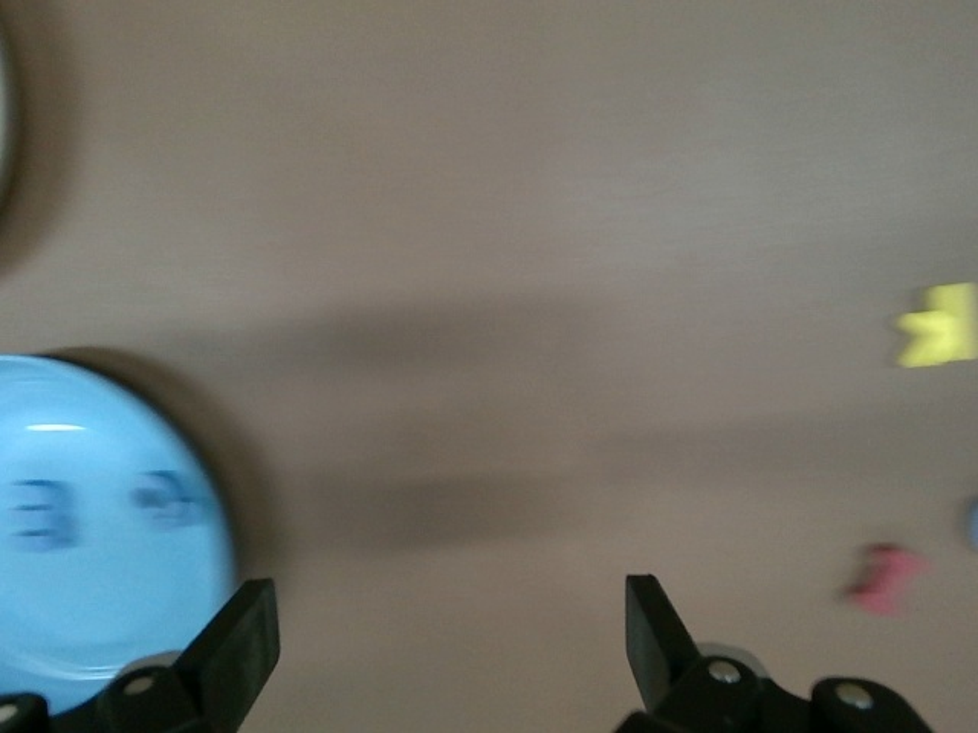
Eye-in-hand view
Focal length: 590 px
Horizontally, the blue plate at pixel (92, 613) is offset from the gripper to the left.
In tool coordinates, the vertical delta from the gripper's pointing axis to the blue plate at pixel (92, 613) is 85 mm down.
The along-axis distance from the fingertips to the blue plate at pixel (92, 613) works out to 138 mm.
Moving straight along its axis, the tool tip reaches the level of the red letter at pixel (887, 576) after 101 mm.
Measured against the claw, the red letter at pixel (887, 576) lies right.
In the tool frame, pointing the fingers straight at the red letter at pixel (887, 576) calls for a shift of 195 mm right and 49 mm down.
